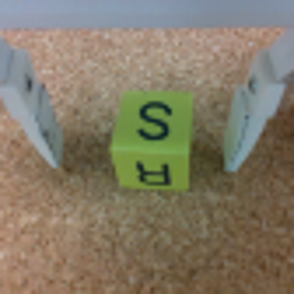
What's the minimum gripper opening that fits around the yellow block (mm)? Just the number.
33
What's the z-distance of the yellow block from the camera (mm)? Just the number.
156
